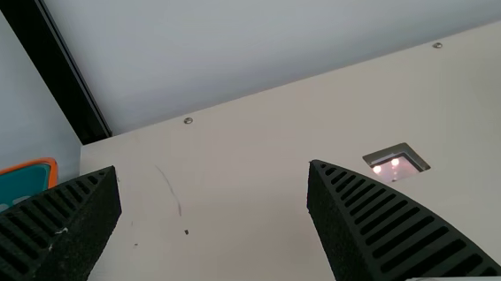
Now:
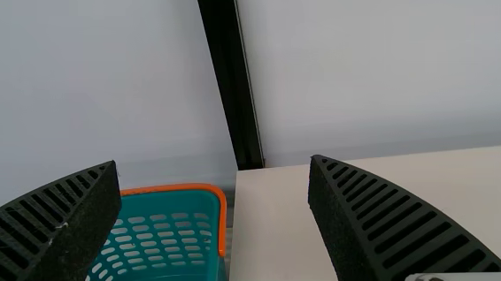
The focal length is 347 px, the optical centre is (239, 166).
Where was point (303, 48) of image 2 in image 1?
[110, 9]
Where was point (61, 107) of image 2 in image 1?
out of view
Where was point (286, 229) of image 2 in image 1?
[133, 185]
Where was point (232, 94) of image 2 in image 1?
[47, 62]
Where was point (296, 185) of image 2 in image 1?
[141, 145]
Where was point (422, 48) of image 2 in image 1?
out of view
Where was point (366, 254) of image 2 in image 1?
on the gripper
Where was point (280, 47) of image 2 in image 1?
[87, 10]
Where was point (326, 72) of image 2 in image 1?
[142, 31]
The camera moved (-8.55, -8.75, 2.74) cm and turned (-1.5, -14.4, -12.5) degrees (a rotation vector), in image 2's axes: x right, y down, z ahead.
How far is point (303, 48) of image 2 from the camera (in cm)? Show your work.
Same point in image 1: (110, 9)
Lens distortion: small
Without the rotation = (110, 9) rotated by (1.5, 14.4, 12.5) degrees = (237, -9)
Shift in x = 237 − 303 = -66 px
Pixels from centre = 237 − 239 = -2 px
Depth = (focal length × move right − pixels from centre × move ahead) ÷ shift = (347 × (-8.55) − (-2) × 2.74) ÷ (-66) = (-2966.85 − (-5.48)) ÷ (-66) = -2961.37 ÷ (-66) = 44.9 cm
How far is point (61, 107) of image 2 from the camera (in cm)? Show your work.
Same point in image 1: out of view, so can't triangulate
Depth ≈ 52.5 cm
